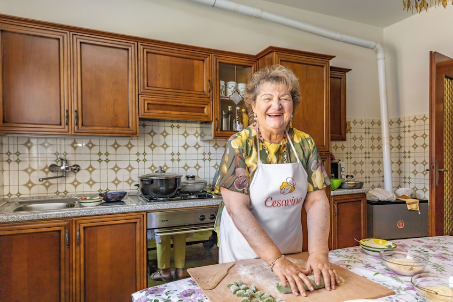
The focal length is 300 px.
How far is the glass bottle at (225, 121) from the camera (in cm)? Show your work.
Edges: (224, 110), (224, 130)
Real span: about 19.3 cm
Span in the image = 130 - 110 = 20 px
Distance = focal length * real span / span in the image = 300 * 19.3 / 20 = 289.5 cm
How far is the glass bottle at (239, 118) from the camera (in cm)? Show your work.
Edges: (238, 106), (238, 131)
Real span: about 23.6 cm
Span in the image = 131 - 106 = 25 px
Distance = focal length * real span / span in the image = 300 * 23.6 / 25 = 283.2 cm
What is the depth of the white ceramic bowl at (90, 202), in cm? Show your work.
Edges: (78, 201), (103, 199)
Real span: about 18.0 cm
Span in the image = sqrt((103 - 78)^2 + (201 - 199)^2) = 25 px
Distance = focal length * real span / span in the image = 300 * 18.0 / 25 = 216.0 cm
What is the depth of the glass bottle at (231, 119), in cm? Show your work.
Edges: (229, 105), (231, 131)
Real span: about 24.2 cm
Span in the image = sqrt((231 - 229)^2 + (131 - 105)^2) = 26 px
Distance = focal length * real span / span in the image = 300 * 24.2 / 26 = 279.2 cm
